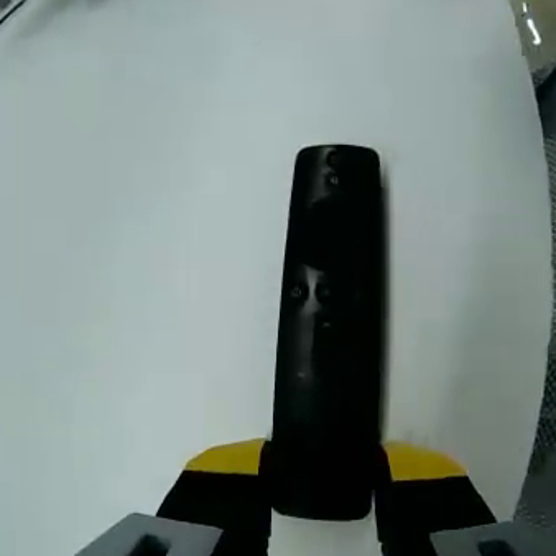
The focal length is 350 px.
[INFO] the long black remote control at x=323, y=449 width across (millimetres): 37
